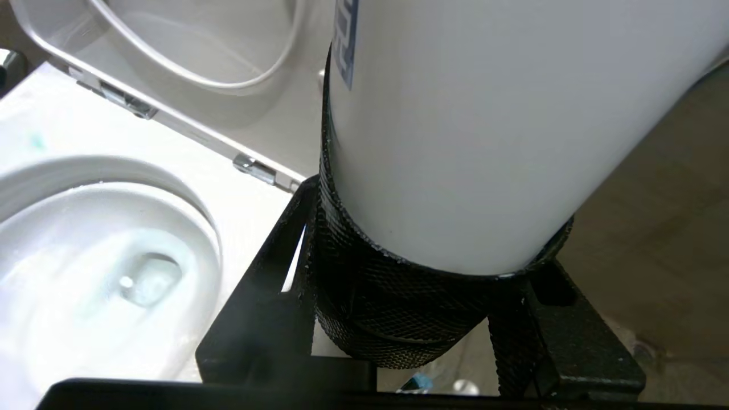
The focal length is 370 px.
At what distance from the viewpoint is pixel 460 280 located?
0.238ft

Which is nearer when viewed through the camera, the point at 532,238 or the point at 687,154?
the point at 532,238

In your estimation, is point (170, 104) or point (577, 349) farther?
point (170, 104)

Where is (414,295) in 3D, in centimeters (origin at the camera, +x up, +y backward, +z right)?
(-1.9, -7.8, 1.1)

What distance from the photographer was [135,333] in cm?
50.6

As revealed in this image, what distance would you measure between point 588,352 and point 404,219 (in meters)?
0.047

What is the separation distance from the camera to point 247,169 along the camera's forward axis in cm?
45.3

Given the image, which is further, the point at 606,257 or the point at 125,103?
the point at 606,257

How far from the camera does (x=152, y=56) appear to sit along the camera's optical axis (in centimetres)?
36.2

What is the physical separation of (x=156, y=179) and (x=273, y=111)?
211mm

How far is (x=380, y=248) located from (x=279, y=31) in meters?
0.311

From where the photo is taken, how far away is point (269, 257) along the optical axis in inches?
3.55

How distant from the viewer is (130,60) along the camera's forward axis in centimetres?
38.8

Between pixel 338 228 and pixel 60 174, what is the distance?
505 mm

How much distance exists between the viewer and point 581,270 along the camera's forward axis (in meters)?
0.782

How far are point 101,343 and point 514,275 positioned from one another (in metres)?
0.589

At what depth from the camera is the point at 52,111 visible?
1.421 ft

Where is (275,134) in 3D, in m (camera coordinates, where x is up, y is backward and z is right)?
(0.077, -0.392, -0.094)

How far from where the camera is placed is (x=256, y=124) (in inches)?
15.39

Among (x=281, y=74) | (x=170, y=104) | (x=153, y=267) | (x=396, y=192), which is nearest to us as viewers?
(x=396, y=192)

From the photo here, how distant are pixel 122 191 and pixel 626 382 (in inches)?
22.08

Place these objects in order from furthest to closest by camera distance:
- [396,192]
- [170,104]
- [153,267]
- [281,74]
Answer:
[153,267] → [170,104] → [281,74] → [396,192]

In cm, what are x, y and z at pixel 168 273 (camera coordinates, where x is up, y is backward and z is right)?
(-10.8, -57.9, -31.0)
